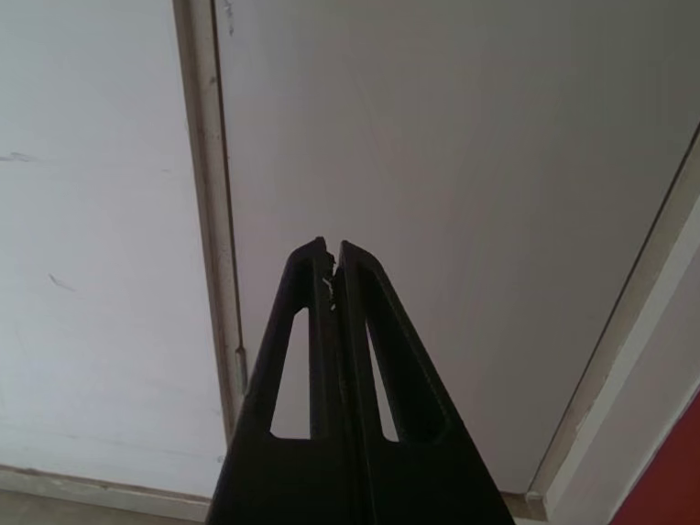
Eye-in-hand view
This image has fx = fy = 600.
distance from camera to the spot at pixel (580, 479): 975 mm
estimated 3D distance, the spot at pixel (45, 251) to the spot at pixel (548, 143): 651 mm
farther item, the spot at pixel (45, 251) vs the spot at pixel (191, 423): the spot at pixel (191, 423)
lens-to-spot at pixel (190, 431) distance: 1007 mm
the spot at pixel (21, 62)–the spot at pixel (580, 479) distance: 981 mm
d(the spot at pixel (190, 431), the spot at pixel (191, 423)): 24 mm
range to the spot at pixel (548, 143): 685 mm
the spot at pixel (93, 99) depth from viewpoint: 647 mm
